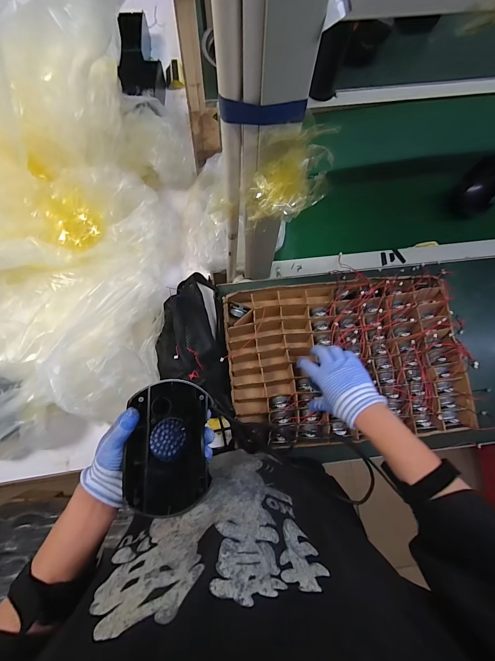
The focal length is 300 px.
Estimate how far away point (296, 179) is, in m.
0.306
